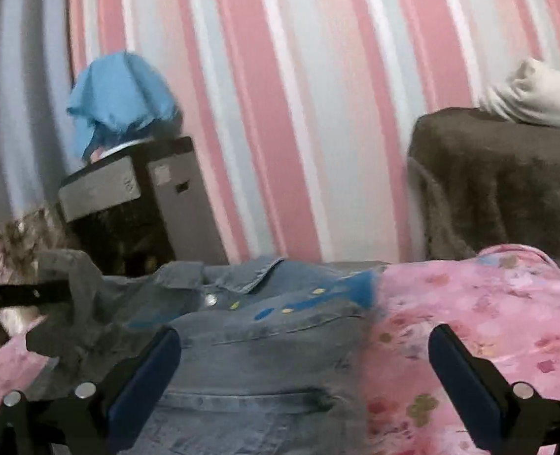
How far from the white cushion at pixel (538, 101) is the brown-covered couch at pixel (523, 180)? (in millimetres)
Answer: 249
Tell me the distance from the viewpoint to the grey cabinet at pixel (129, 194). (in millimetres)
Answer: 678
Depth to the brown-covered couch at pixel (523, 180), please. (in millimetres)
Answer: 311
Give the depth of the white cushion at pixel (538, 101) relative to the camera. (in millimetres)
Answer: 382
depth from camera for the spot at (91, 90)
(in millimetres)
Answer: 695
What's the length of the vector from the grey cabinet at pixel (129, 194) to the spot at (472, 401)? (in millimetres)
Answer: 758
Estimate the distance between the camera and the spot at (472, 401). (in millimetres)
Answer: 62
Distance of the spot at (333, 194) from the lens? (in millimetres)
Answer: 888
